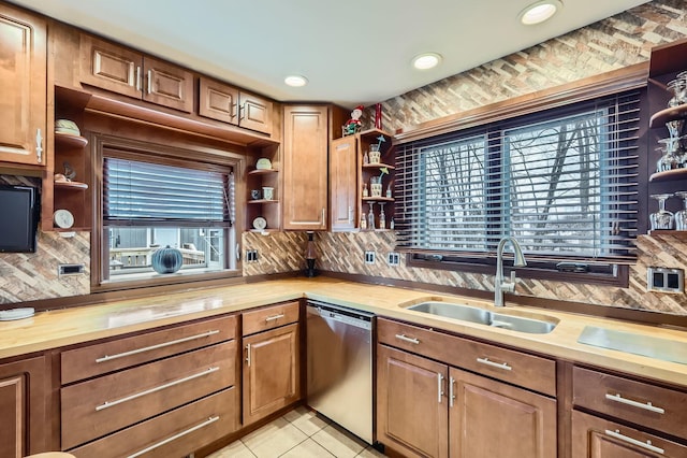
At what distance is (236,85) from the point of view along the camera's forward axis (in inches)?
94.2

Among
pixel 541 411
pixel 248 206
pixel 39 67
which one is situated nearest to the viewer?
pixel 541 411

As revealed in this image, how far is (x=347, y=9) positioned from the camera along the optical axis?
5.19ft

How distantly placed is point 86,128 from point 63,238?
0.70 meters

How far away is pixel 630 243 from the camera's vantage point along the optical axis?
5.31 feet

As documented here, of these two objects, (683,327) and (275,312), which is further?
(275,312)

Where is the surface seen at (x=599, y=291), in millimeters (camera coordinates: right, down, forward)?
(1381, 339, 1713)

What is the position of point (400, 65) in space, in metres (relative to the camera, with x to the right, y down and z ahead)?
(0.38, -1.09, 2.11)

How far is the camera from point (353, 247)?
294cm

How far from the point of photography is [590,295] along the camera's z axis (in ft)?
5.71

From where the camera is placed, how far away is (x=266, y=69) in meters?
2.16

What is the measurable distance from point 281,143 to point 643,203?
7.81ft

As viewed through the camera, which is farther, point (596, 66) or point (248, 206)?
point (248, 206)

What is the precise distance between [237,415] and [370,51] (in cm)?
242

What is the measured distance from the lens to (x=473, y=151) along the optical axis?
2.22 meters

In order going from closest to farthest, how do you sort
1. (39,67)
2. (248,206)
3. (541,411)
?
(541,411)
(39,67)
(248,206)

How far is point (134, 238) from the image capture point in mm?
2379

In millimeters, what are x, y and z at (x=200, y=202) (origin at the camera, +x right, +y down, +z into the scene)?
(-1190, -218, 2637)

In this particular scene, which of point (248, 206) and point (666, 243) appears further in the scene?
point (248, 206)

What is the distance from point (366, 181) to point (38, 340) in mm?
2114

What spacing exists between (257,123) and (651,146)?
8.00ft

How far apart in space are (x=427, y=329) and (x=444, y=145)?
4.52ft

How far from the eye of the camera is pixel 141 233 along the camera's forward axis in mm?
2418
